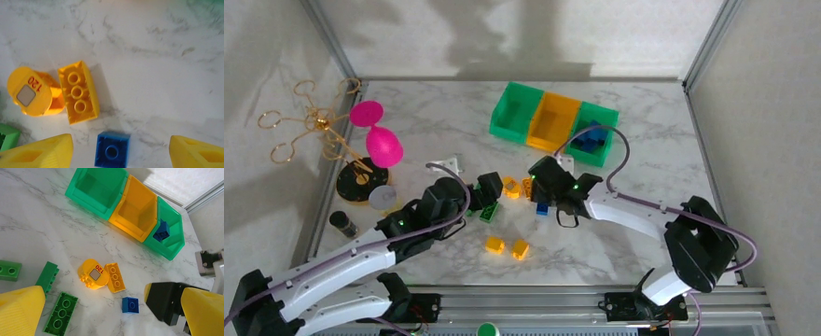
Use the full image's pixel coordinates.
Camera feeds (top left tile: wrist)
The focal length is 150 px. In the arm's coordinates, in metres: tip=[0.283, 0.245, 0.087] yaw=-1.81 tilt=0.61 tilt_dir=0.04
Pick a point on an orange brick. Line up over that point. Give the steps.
Orange brick: at (79, 92)
Spot straight below the gripper: (134, 127)
Error right in the picture ~ -0.059 m
Error up in the picture ~ 0.039 m
Picture right, in the arm's axes = (cos(yaw), sin(yaw)) = (cos(-1.81), sin(-1.81)) = (-0.237, -0.972)
Picture up, in the arm's axes = (-sin(yaw), cos(yaw)) = (0.972, -0.237)
Move = error right * picture right + error up * picture up = -0.059 * (-0.237, -0.972) + 0.039 * (0.972, -0.237) = (0.052, 0.048) m
New position = tip + move = (0.283, 0.245) + (0.052, 0.048) = (0.335, 0.293) m
Distance to move = sqrt(0.052**2 + 0.048**2) = 0.071 m
Lined up to begin with (within 0.02 m)? 0.071 >= 0.02, so no
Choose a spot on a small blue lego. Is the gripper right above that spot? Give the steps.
Small blue lego: at (112, 150)
Spot straight below the gripper: (134, 127)
Error right in the picture ~ -0.021 m
Error up in the picture ~ -0.020 m
Picture right, in the arm's axes = (cos(yaw), sin(yaw)) = (cos(-1.81), sin(-1.81)) = (-0.237, -0.972)
Picture up, in the arm's axes = (-sin(yaw), cos(yaw)) = (0.972, -0.237)
Move = error right * picture right + error up * picture up = -0.021 * (-0.237, -0.972) + (-0.020) * (0.972, -0.237) = (-0.014, 0.025) m
New position = tip + move = (0.283, 0.245) + (-0.014, 0.025) = (0.269, 0.270) m
Distance to move = sqrt((-0.014)**2 + 0.025**2) = 0.029 m
Lined up (within 0.02 m)? 0.029 >= 0.02, so no
